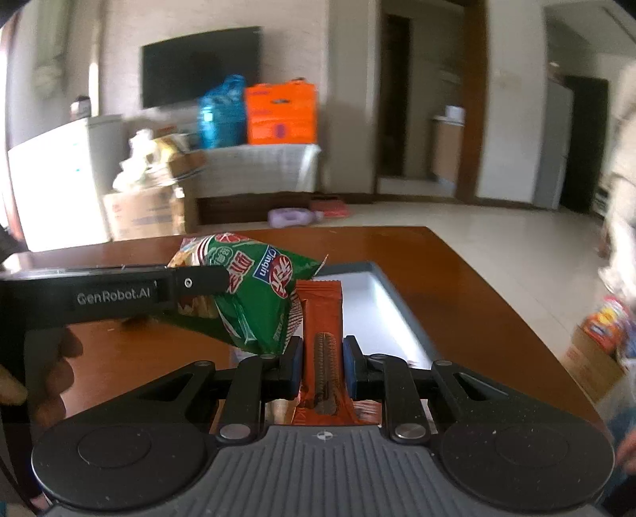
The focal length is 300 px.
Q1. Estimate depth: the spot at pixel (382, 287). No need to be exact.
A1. approximately 1 foot

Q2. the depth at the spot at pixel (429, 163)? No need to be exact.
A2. approximately 11 feet

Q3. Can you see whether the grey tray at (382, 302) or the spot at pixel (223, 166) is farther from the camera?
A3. the spot at pixel (223, 166)

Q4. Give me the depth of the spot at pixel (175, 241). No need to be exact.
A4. approximately 2 feet

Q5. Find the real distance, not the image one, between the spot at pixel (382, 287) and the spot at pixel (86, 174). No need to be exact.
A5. approximately 6 feet

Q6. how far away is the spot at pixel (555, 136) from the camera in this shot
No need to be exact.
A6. approximately 7 feet

